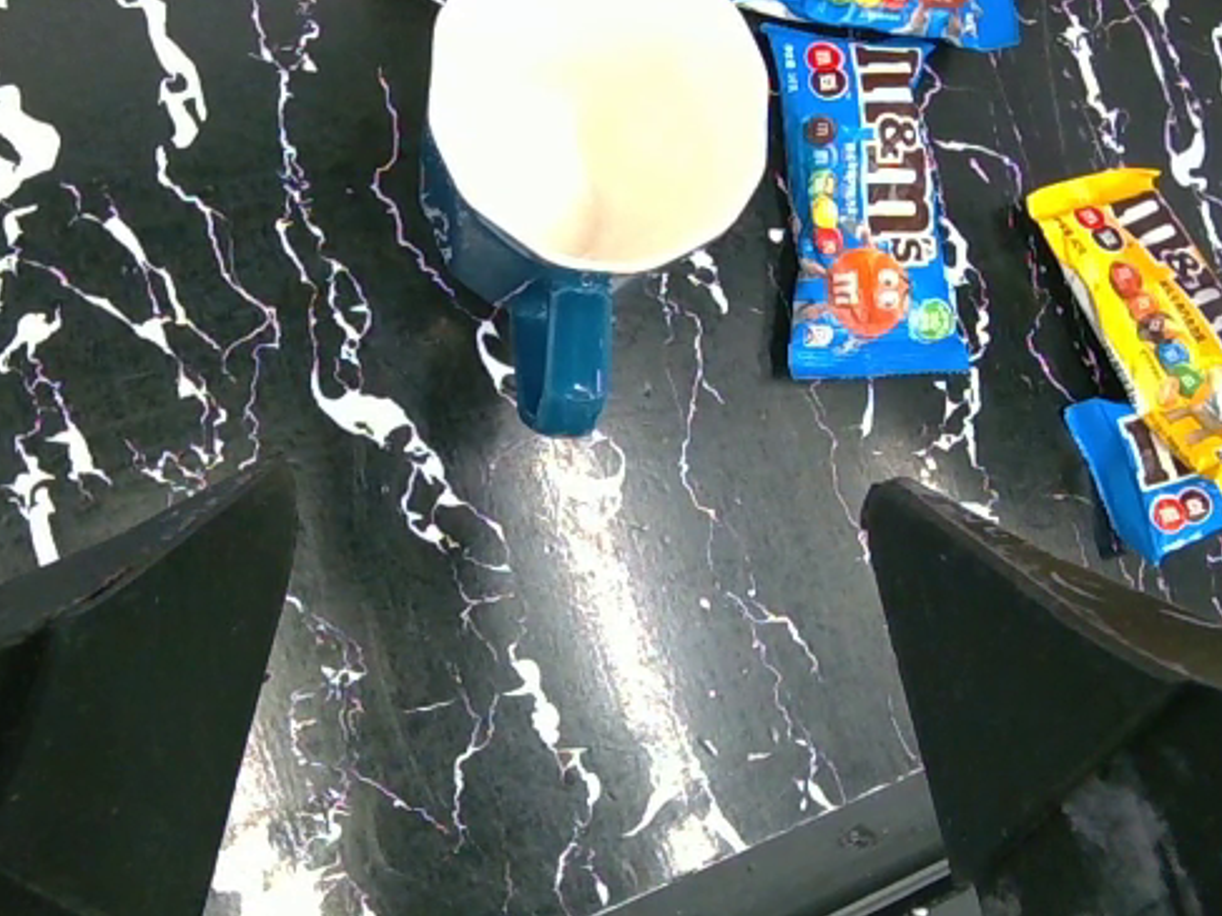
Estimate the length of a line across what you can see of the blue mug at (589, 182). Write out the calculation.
Physical size: about 7.1 cm
Edges: (430, 73), (691, 251)
Apparent size = sqrt((691 - 430)^2 + (251 - 73)^2) = 316 px
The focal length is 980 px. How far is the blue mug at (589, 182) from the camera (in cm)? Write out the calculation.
Depth = focal length * physical size / apparent size = 980 * 7.1 / 316 = 22.0 cm
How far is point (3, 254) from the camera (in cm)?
29.7
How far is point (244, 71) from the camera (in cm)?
32.0
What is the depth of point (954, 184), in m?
0.376
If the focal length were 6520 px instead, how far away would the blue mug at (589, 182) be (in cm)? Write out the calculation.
Depth = focal length * physical size / apparent size = 6520 * 7.1 / 316 = 146.5 cm
